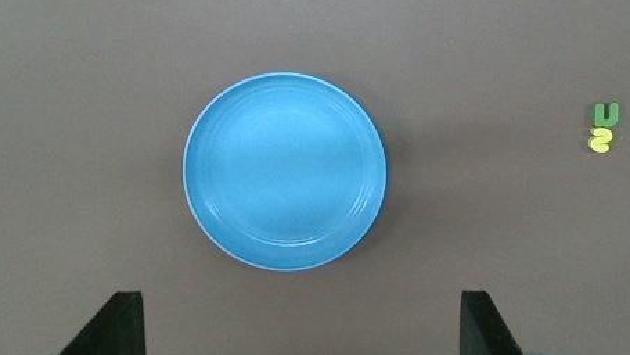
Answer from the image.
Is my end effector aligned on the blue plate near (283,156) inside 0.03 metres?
no
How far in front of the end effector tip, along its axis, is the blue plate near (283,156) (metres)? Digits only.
0.37
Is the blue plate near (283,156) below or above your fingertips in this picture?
above
